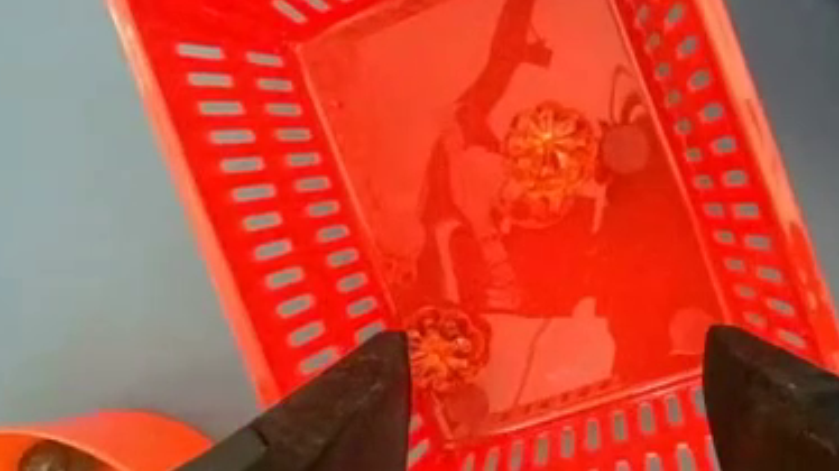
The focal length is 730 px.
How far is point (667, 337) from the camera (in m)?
0.192
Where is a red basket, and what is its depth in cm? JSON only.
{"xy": [407, 1], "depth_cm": 19.6}
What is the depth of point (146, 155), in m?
0.220
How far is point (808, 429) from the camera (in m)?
0.077
